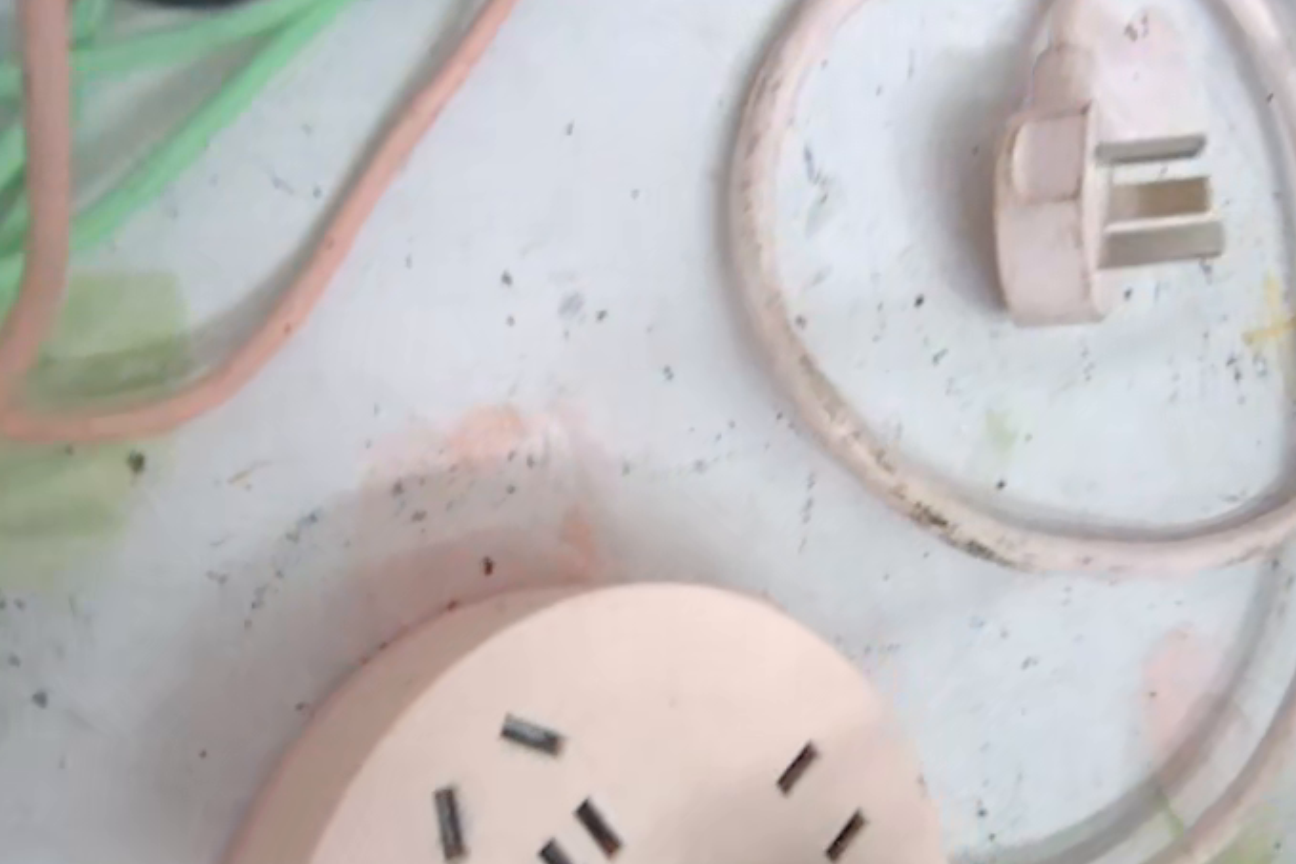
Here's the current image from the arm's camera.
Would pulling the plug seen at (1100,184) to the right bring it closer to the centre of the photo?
No.
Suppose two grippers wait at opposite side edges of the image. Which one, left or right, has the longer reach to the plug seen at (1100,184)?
Left.
